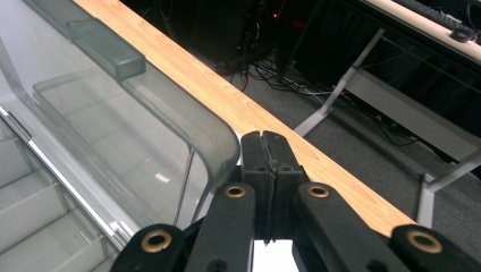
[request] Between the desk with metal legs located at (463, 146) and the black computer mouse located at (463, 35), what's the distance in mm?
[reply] 724
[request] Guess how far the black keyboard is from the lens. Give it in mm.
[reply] 1018
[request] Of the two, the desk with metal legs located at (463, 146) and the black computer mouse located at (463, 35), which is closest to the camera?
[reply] black computer mouse
